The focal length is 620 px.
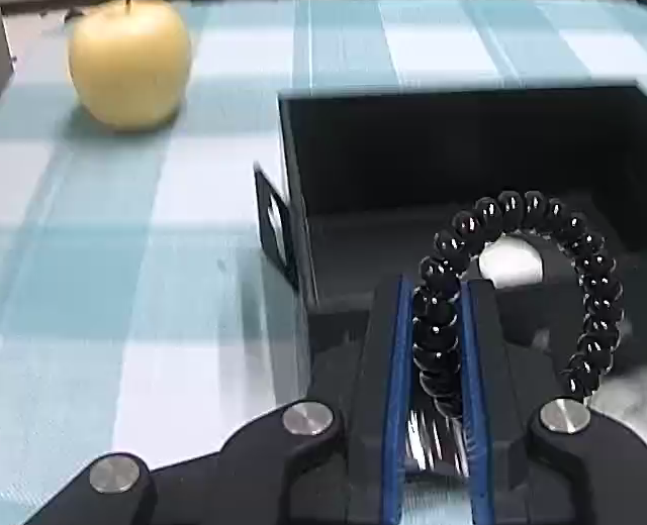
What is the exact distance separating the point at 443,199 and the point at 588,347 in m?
0.18

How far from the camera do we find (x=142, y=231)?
303mm

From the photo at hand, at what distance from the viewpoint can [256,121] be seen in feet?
1.21

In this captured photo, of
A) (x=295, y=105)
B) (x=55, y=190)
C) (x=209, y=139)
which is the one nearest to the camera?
(x=295, y=105)

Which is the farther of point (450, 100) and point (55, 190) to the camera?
point (55, 190)

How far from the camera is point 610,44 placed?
1.507 ft

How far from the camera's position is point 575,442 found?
76mm

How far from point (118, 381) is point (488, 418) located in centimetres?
19.4

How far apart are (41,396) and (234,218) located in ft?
0.43

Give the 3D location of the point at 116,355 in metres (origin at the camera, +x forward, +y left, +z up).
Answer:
(0.251, 0.087, -0.041)

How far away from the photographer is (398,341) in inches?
4.06

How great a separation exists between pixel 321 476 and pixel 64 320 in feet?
0.70

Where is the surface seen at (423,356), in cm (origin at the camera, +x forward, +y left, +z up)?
(12.5, -2.0, -1.9)

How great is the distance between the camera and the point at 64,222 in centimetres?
30.6

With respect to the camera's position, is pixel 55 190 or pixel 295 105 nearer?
pixel 295 105

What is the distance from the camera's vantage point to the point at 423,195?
0.30m

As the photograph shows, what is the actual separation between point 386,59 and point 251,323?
0.25m

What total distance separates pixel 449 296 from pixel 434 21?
1.346 ft

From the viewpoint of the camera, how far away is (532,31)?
0.47 m

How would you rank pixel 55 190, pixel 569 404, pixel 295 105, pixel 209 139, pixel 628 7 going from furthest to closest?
1. pixel 628 7
2. pixel 209 139
3. pixel 55 190
4. pixel 295 105
5. pixel 569 404

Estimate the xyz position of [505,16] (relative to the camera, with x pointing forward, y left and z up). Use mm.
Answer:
(491, -156, 211)

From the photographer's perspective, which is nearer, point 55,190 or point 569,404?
point 569,404

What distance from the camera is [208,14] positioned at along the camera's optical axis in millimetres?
484
